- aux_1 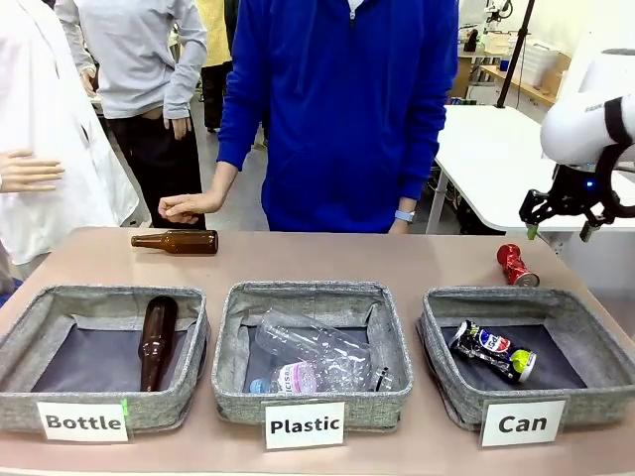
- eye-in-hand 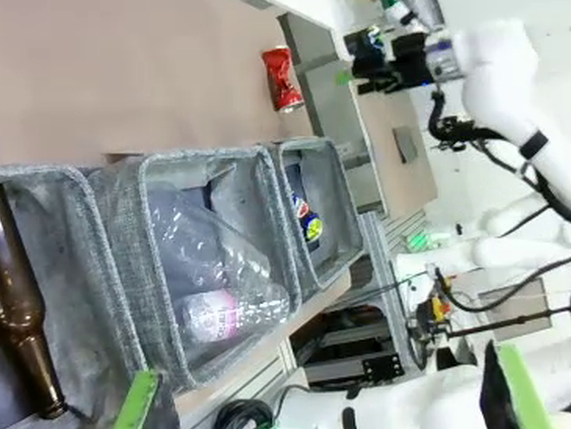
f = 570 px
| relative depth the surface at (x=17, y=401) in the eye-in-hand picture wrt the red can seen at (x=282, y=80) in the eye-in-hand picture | -62.4 centimetres |
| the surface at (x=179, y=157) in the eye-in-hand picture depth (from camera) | 53.9 centimetres |
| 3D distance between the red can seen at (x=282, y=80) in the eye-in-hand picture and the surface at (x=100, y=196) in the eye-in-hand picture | 61.2 centimetres |
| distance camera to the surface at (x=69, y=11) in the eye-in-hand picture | 58.5 centimetres |
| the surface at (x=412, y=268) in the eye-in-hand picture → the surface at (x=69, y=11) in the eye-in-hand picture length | 175.2 centimetres |
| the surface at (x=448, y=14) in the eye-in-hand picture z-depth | 323.9 centimetres |
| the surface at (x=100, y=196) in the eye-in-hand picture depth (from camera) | 49.1 centimetres |
